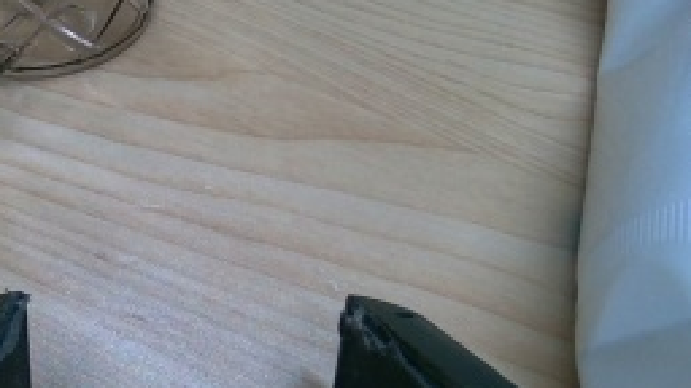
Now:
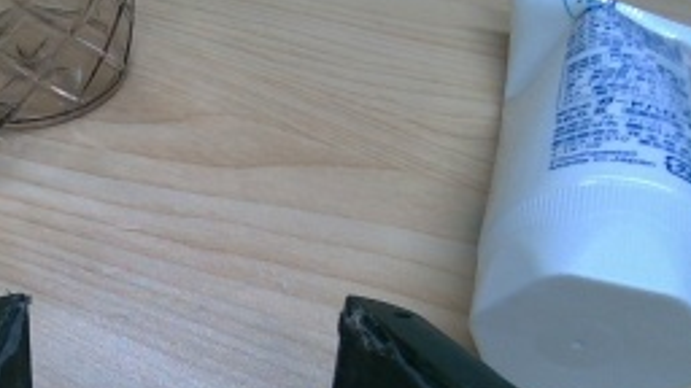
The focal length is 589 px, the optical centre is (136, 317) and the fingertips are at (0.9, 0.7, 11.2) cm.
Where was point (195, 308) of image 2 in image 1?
[227, 312]
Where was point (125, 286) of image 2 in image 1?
[143, 280]
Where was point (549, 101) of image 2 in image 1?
[683, 77]
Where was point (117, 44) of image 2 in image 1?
out of view
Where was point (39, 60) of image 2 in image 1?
out of view
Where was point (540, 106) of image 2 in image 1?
[668, 83]
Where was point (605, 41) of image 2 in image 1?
out of view
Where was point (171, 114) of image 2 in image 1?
[202, 70]
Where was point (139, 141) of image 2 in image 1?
[163, 100]
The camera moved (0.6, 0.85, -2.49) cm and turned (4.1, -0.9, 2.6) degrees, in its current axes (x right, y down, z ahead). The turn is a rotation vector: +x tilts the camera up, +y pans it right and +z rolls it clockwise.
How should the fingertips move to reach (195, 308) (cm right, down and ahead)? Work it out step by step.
Match in image 1: (227, 312)
Lens distortion: small
Corrected for the turn = (227, 312) rotated by (-4.1, 0.9, -2.6) degrees = (237, 350)
Disparity in x = 237 - 195 = 42 px
Pixels from centre = 237 - 136 = 101 px
Depth = (focal length * move right - pixels from centre * move ahead) / disparity = (589 * 0.6 - 101 * (-2.49)) / 42 = (353.4 - (-251.49)) / 42 = 604.89 / 42 = 14.4 cm
Right of the camera = (x - centre x) * depth / focal length = (195 - 136) * 14.4 / 589 = 1.4 cm
Down from the camera = (y - centre y) * depth / focal length = (308 - 317) * 14.4 / 589 = -0.2 cm
From the fingertips = (right, down, depth) - fingertips = (1.4, -0.2, 14.4) - (0.9, 0.7, 11.2) = (0.5, -0.9, 3.2) cm
Is that point where the fingertips would close? no
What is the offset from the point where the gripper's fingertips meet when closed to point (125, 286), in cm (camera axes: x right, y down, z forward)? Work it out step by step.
Match in image 1: (143, 280)
Lens distortion: small
Corrected for the turn = (143, 280) rotated by (-4.1, 0.9, -2.6) degrees = (152, 322)
Disparity in y = 322 - 286 = 36 px
Pixels from centre = 322 - 317 = 5 px
Depth = (focal length * move down - pixels from centre * move ahead) / disparity = (589 * 0.85 - 5 * (-2.49)) / 36 = (500.65 - (-12.45)) / 36 = 513.1 / 36 = 14.3 cm
Right of the camera = (x - centre x) * depth / focal length = (125 - 136) * 14.3 / 589 = -0.3 cm
Down from the camera = (y - centre y) * depth / focal length = (286 - 317) * 14.3 / 589 = -0.8 cm
From the fingertips = (right, down, depth) - fingertips = (-0.3, -0.8, 14.3) - (0.9, 0.7, 11.2) = (-1.2, -1.5, 3.1) cm
Is that point where the fingertips would close? no
